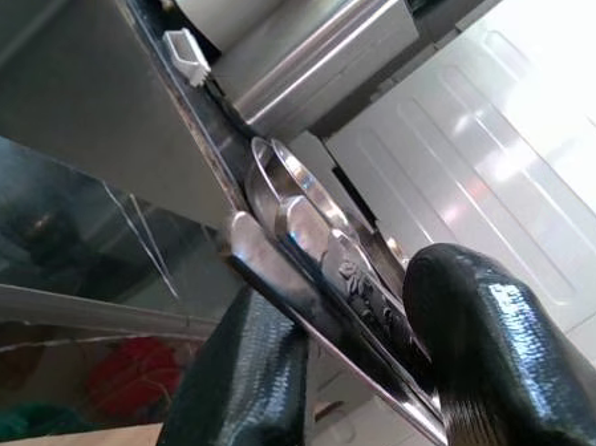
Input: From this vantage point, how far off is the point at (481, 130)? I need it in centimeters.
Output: ~80.7 cm
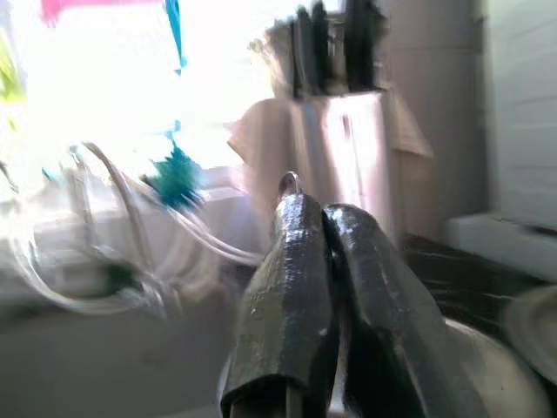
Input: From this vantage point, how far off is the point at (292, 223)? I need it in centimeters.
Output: ~7.8 cm
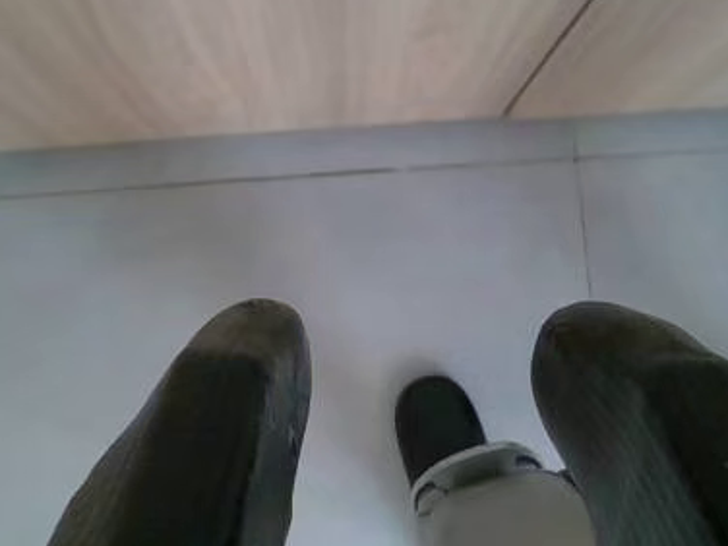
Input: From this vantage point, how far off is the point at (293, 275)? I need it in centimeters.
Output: ~65.7 cm
